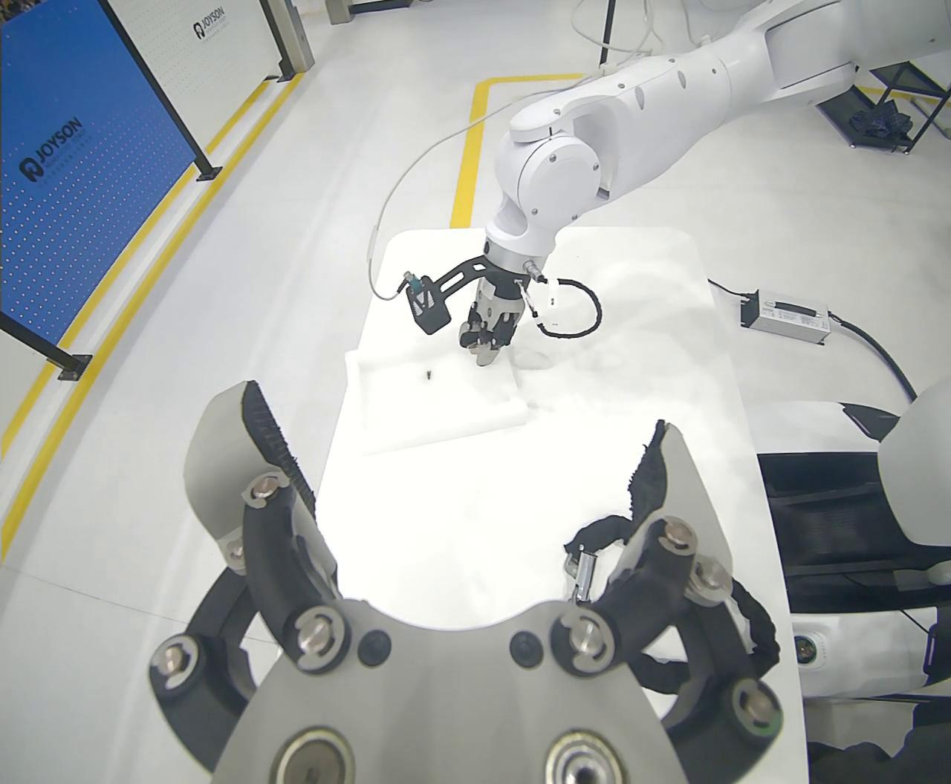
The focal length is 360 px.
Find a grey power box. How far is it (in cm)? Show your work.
Location: (767, 311)
Edge pixels: (741, 305), (829, 326)
Span in the image = √((829 - 741)² + (326 - 305)²) = 90 px
Actual span ≈ 29.2 cm
Depth = focal length · actual span / span in the image = 360 · 29.2 / 90 = 116.8 cm
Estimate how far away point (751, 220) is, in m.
1.54
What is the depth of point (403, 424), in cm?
52.5
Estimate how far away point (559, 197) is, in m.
0.32
